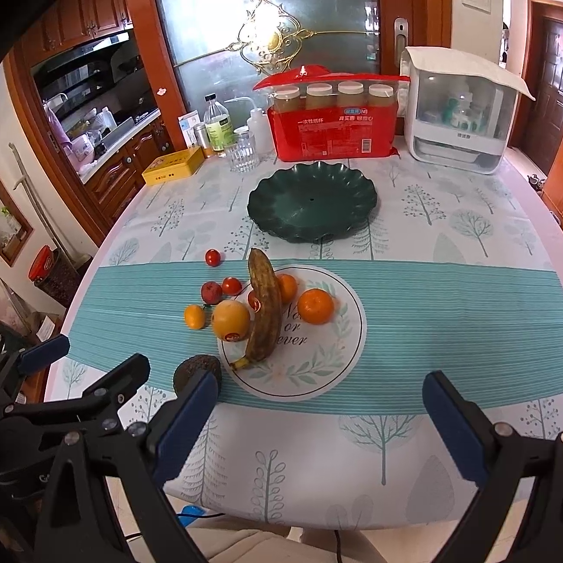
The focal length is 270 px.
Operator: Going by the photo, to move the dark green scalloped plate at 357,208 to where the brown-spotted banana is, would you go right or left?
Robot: Left.
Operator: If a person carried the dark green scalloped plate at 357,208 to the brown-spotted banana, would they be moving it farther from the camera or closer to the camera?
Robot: Closer.
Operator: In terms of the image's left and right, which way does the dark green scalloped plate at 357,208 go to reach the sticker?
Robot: Left.
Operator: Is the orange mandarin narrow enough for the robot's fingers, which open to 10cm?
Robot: Yes.
